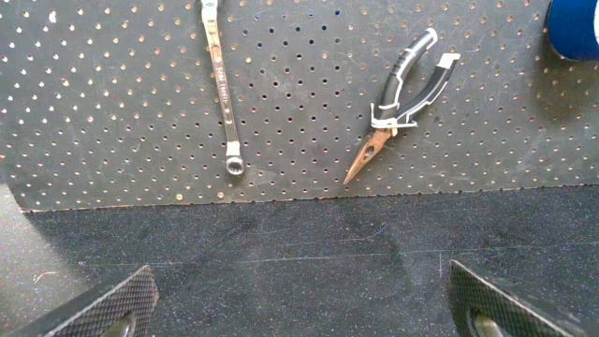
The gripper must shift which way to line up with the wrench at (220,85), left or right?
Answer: Left, as far as I can tell.
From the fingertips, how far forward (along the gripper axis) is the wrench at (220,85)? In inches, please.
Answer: Close to 9.2 in.
